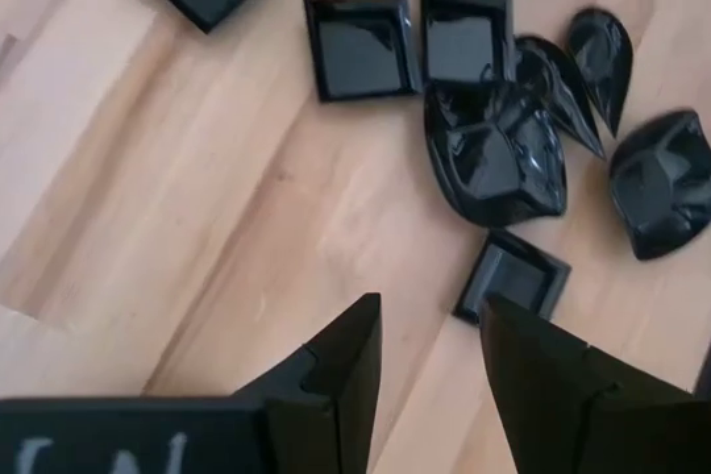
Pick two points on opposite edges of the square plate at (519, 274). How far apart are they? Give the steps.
Actual span ≈ 5.8 cm
Edges: (473, 270), (553, 307)
Apparent span = √((553 - 473)² + (307 - 270)²) = 88 px
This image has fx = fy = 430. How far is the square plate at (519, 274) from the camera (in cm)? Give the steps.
Distance = focal length × actual span / apparent span = 430 × 5.8 / 88 = 28.3 cm
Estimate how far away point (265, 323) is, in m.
0.244
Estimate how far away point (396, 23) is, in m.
0.259
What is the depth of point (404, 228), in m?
0.264
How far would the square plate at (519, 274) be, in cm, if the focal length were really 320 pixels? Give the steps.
Distance = focal length × actual span / apparent span = 320 × 5.8 / 88 = 21.1 cm
